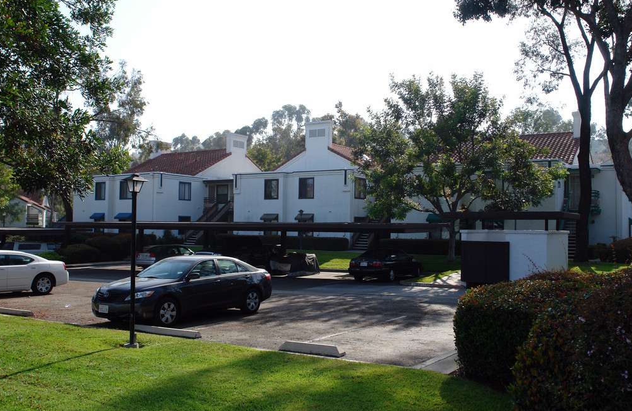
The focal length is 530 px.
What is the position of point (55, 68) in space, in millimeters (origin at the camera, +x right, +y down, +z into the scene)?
(-4510, -2360, 9265)

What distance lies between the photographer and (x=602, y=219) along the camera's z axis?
35.1 metres

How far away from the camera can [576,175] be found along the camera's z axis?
115 feet

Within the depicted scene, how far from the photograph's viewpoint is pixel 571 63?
28497 millimetres

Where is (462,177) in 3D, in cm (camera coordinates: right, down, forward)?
(740, -140, 2657)

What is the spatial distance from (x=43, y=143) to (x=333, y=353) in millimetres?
5552

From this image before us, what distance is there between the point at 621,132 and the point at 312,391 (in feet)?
57.8

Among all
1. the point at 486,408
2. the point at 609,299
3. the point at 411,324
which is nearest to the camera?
the point at 609,299

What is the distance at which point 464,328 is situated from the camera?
707 centimetres

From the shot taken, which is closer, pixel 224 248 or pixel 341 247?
pixel 224 248

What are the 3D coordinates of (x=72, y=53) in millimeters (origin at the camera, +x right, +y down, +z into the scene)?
(-4242, -2647, 9313)

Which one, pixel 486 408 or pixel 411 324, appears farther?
pixel 411 324

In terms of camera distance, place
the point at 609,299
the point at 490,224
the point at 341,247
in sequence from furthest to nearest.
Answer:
the point at 341,247, the point at 490,224, the point at 609,299

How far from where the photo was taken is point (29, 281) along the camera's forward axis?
55.7 ft

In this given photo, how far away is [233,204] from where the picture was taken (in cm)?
4518

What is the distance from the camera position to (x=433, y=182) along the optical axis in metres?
26.2

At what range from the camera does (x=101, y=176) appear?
4789cm

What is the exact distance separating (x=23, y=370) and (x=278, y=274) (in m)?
19.5

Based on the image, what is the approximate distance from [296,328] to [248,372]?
455 cm

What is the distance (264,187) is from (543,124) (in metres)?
46.8

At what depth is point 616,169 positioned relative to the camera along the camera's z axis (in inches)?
759

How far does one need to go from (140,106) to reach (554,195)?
31157 millimetres

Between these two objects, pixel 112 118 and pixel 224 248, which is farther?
pixel 112 118
